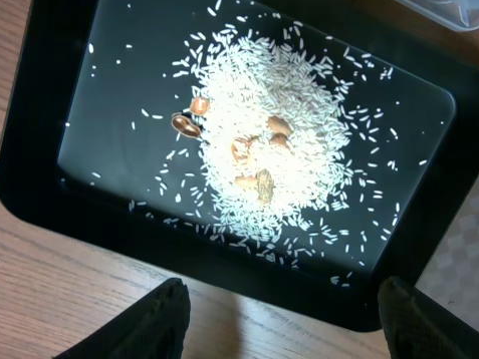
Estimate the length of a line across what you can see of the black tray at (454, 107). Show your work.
Real size ≈ 27.5 cm
Opposite edges: (21, 57), (460, 203)
Size in the image = sqrt((460 - 21)^2 + (203 - 57)^2) = 463 px
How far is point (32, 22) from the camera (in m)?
0.172
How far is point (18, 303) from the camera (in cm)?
25.5
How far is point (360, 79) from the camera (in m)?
0.221
